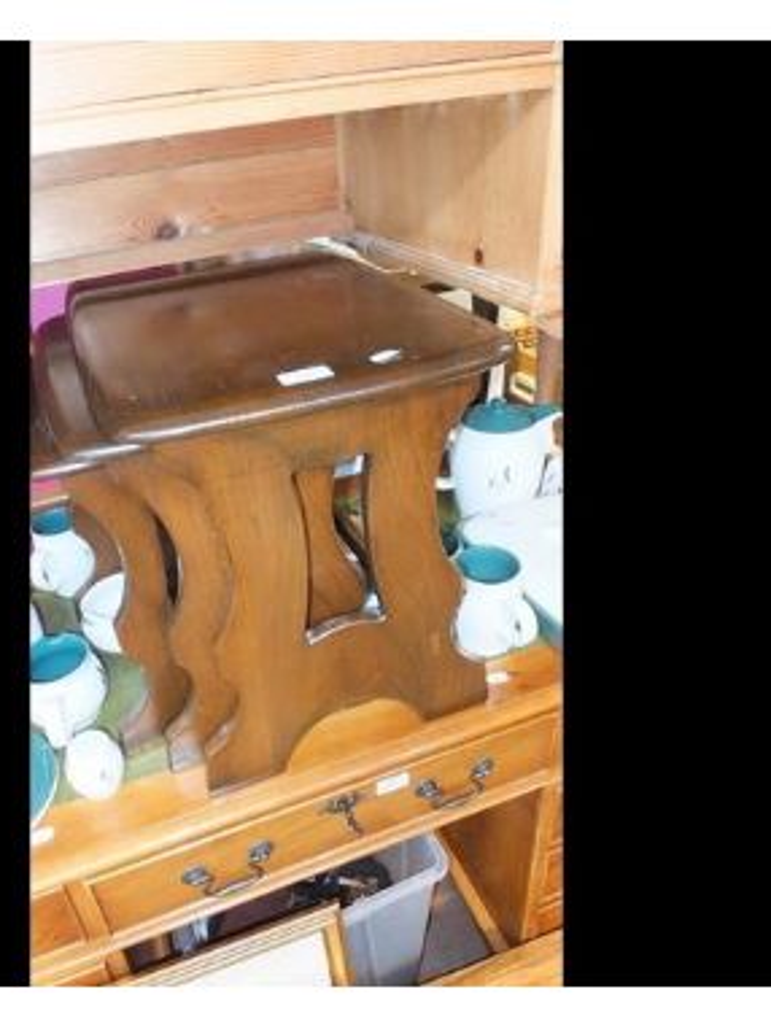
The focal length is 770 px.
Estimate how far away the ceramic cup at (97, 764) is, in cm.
77.8
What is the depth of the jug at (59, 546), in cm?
95.6
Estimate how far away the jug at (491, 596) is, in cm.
88.7
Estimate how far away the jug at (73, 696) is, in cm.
80.3
